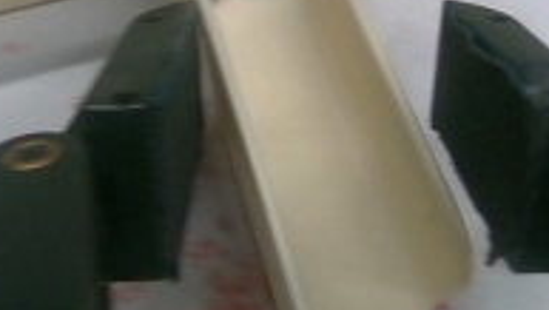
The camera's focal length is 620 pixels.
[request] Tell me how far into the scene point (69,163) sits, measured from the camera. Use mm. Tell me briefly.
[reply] 71 mm from the camera.
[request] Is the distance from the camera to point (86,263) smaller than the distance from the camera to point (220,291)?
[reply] Yes
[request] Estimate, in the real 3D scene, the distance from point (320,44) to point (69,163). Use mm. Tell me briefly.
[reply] My estimate is 63 mm.
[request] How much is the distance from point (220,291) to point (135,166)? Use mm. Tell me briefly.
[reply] It's about 39 mm.
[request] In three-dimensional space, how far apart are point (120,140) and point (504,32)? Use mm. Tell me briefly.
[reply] Roughly 56 mm in a straight line.
